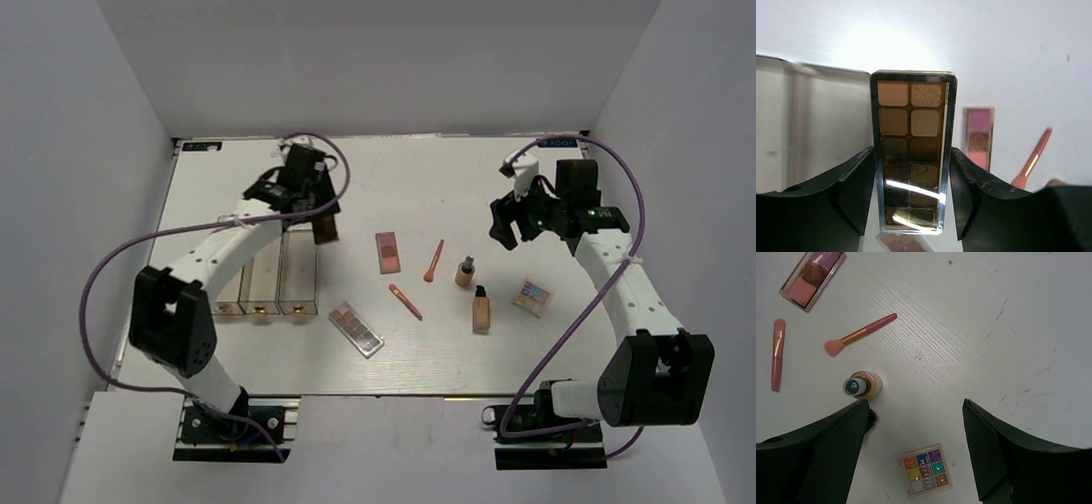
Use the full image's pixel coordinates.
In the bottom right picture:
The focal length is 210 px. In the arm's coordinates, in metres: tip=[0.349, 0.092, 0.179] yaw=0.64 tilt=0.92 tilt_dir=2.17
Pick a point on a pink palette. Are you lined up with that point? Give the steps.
Pink palette: at (812, 277)
Spot straight below the gripper: (914, 395)
Gap right in the picture ≈ -0.153 m
Gap up in the picture ≈ 0.174 m
Picture right, in the arm's axes = (cos(yaw), sin(yaw)) = (cos(0.64), sin(0.64)) = (0.802, 0.597)
Picture up, in the arm's axes = (-sin(yaw), cos(yaw)) = (-0.597, 0.802)
Move = gap right × picture right + gap up × picture up = -0.153 × (0.802, 0.597) + 0.174 × (-0.597, 0.802) = (-0.227, 0.048) m
Target = tip + move = (0.349, 0.092) + (-0.227, 0.048) = (0.122, 0.140) m
Distance to move = √((-0.227)² + 0.048²) = 0.232 m
Lined up (within 0.02 m)? 0.232 ≥ 0.02, so no
